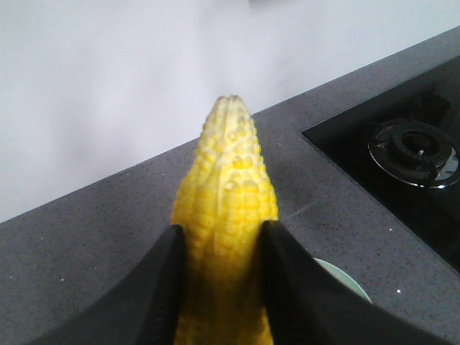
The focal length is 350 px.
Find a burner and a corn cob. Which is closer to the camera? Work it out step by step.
Burner: pixel (414, 151), depth ≈ 66.3 cm
Corn cob: pixel (226, 198), depth ≈ 10.6 cm
Comparison: 10.6 < 66.3
Closer to the camera: corn cob
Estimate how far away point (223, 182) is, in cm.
10.8
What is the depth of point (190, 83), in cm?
62.6
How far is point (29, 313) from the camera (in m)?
0.496
